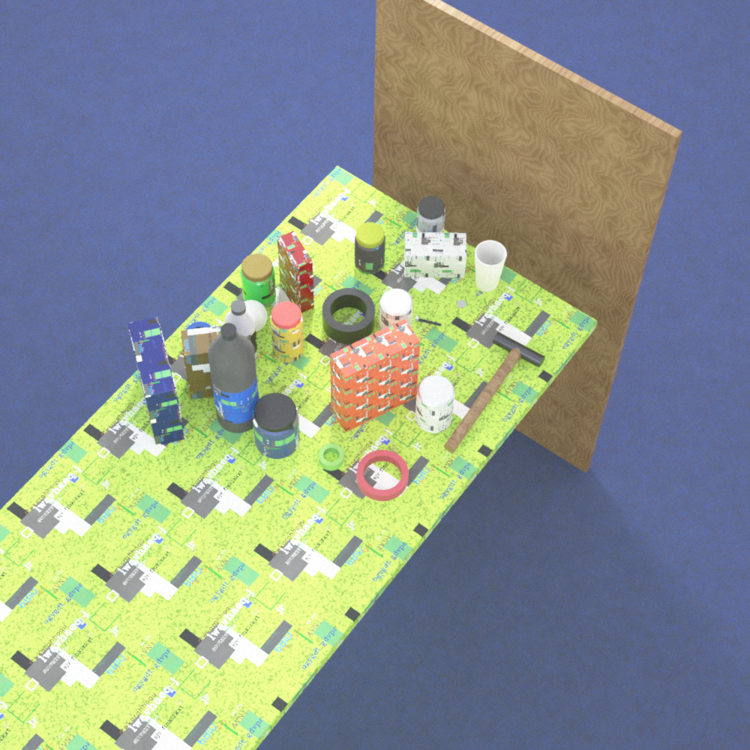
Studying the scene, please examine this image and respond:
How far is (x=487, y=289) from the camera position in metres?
3.29

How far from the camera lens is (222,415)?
3.06 m

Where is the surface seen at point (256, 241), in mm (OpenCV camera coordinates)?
(-342, -383, 4465)

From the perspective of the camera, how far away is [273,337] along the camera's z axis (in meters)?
3.14

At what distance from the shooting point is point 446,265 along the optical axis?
327.4 centimetres

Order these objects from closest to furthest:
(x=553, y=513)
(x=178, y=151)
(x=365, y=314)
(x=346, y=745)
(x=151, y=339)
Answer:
1. (x=151, y=339)
2. (x=365, y=314)
3. (x=346, y=745)
4. (x=553, y=513)
5. (x=178, y=151)

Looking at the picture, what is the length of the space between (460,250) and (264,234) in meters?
1.33

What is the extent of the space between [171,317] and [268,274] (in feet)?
3.94

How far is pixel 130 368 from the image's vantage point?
423.4 centimetres

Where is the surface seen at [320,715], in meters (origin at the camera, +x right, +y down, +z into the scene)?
(-0.131, 0.819, 3.728)

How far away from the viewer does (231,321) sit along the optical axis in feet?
10.11

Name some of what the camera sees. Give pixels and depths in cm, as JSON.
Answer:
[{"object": "jar", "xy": [258, 279], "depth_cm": 317.2}, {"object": "cup", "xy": [489, 264], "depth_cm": 329.1}]

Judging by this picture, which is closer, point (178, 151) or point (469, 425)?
point (469, 425)

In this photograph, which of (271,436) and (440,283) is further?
(440,283)

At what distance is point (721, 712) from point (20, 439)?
6.317ft

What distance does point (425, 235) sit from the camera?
3.27 meters

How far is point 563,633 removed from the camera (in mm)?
3847

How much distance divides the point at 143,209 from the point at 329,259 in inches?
52.67
